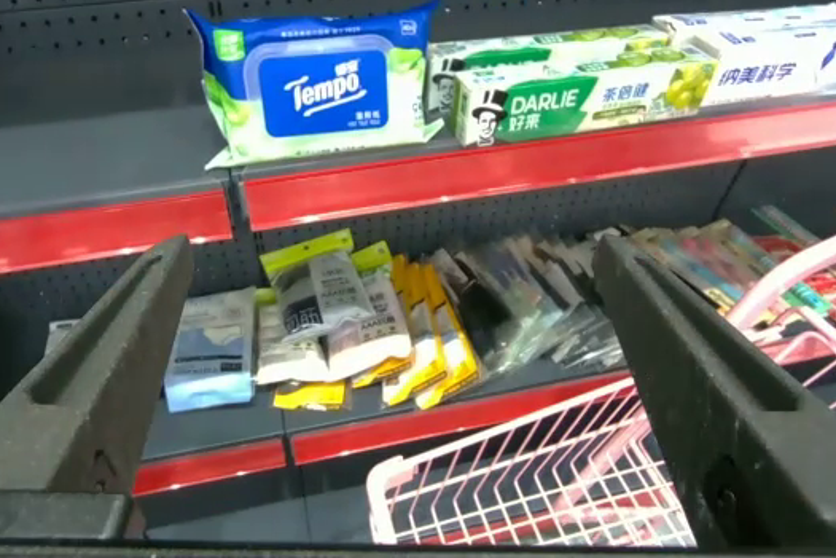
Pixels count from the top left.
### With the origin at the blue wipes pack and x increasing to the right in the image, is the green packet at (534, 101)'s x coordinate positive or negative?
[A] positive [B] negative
A

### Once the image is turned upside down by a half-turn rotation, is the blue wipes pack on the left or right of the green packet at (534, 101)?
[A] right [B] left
A

